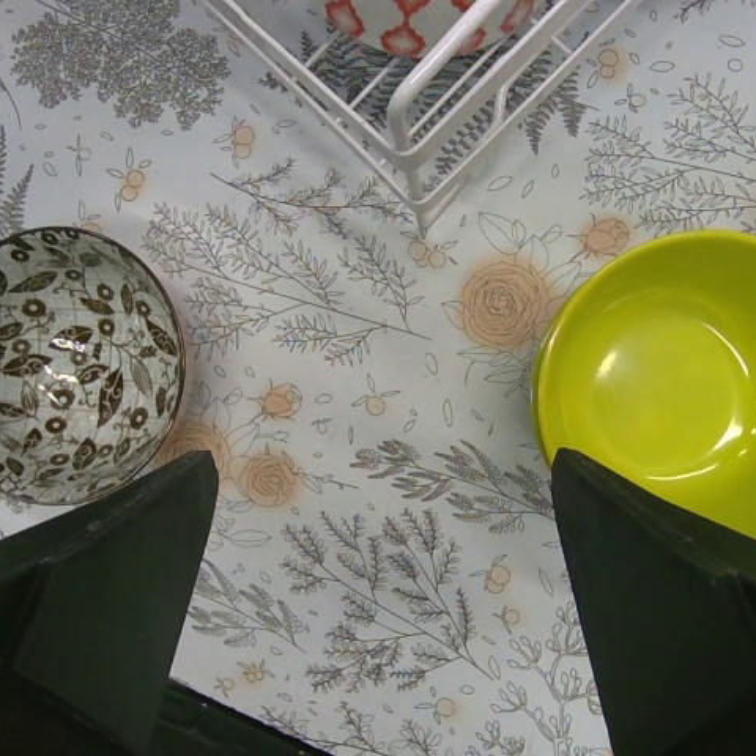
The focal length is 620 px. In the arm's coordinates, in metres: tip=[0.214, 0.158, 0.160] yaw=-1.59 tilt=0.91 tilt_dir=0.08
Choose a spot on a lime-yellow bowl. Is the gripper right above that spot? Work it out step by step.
Lime-yellow bowl: at (711, 369)
Going straight down, the gripper lands at: (428, 435)
Error right in the image ≈ 0.116 m
Error up in the image ≈ 0.028 m
Image right, in the arm's axes = (cos(yaw), sin(yaw)) = (cos(-1.59), sin(-1.59)) = (-0.019, -1.000)
Image up, in the arm's axes = (-sin(yaw), cos(yaw)) = (1.000, -0.019)
Move = error right × image right + error up × image up = 0.116 × (-0.019, -1.000) + 0.028 × (1.000, -0.019) = (0.026, -0.117) m
Target = tip + move = (0.214, 0.158) + (0.026, -0.117) = (0.240, 0.041) m
Length of the move = √(0.026² + (-0.117)²) = 0.120 m
Lined up (within 0.02 m)? 0.120 ≥ 0.02, so no
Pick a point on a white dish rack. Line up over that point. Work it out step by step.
White dish rack: at (424, 158)
Going straight down, the gripper lands at: (428, 435)
Error right in the image ≈ 0.006 m
Error up in the image ≈ 0.096 m
Image right, in the arm's axes = (cos(yaw), sin(yaw)) = (cos(-1.59), sin(-1.59)) = (-0.019, -1.000)
Image up, in the arm's axes = (-sin(yaw), cos(yaw)) = (1.000, -0.019)
Move = error right × image right + error up × image up = 0.006 × (-0.019, -1.000) + 0.096 × (1.000, -0.019) = (0.096, -0.008) m
Target = tip + move = (0.214, 0.158) + (0.096, -0.008) = (0.310, 0.150) m
Length of the move = √(0.096² + (-0.008)²) = 0.096 m
Already lined up (within 0.02 m)? 0.096 ≥ 0.02, so no
